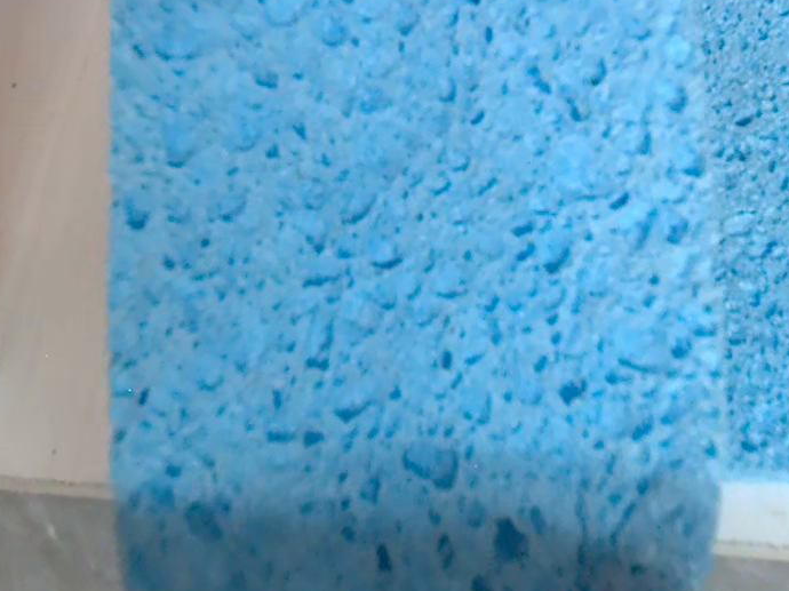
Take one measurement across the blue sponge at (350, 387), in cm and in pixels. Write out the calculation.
Physical size ≈ 7.2 cm
Opposite edges: (113, 387), (722, 387)
Apparent size = 722 - 113 = 609 px
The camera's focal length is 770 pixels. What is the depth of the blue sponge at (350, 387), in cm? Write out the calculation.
Depth = focal length · physical size / apparent size = 770 · 7.2 / 609 = 9.1 cm
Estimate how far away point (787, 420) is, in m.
0.159
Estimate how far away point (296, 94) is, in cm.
9.4
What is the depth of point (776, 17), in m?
0.205
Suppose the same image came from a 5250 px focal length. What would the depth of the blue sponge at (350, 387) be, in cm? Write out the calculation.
Depth = focal length · physical size / apparent size = 5250 · 7.2 / 609 = 62.1 cm
